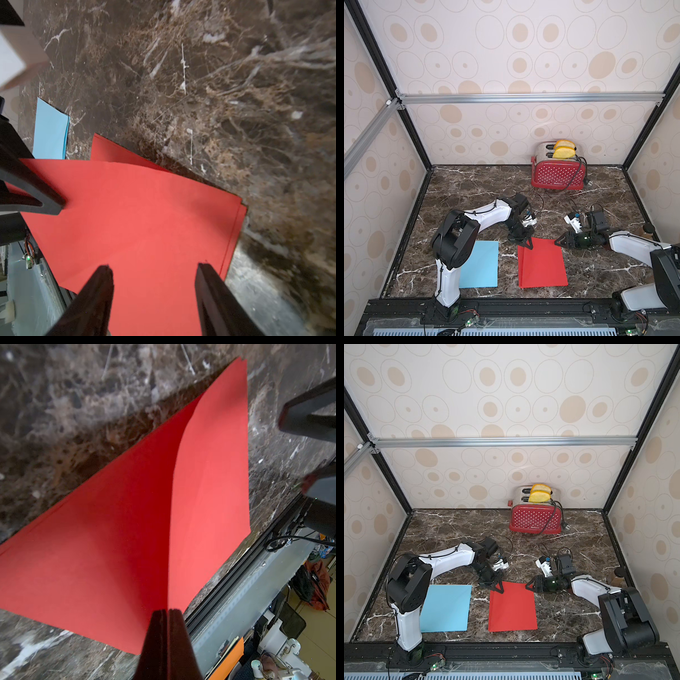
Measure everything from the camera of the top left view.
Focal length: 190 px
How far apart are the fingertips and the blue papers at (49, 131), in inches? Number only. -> 13.5
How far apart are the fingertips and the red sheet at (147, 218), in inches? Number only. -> 2.2
